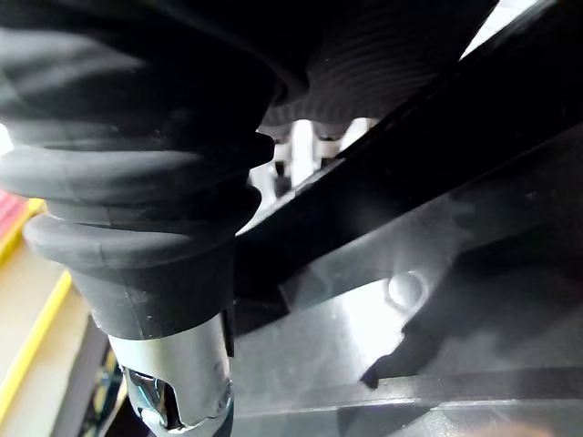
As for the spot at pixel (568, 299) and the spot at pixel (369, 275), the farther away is the spot at pixel (369, 275).
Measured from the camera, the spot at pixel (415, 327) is 0.08 m away.
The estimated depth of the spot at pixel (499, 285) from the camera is 0.07 m.
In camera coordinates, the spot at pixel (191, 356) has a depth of 0.06 m.
